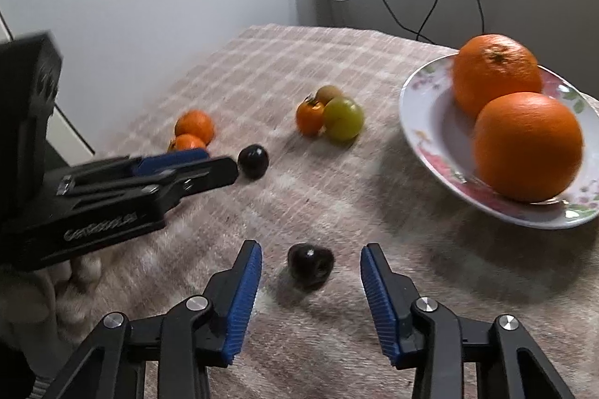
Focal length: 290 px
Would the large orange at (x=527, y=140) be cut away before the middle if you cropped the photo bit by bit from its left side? no
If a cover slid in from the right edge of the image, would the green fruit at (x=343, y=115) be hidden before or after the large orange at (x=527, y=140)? after
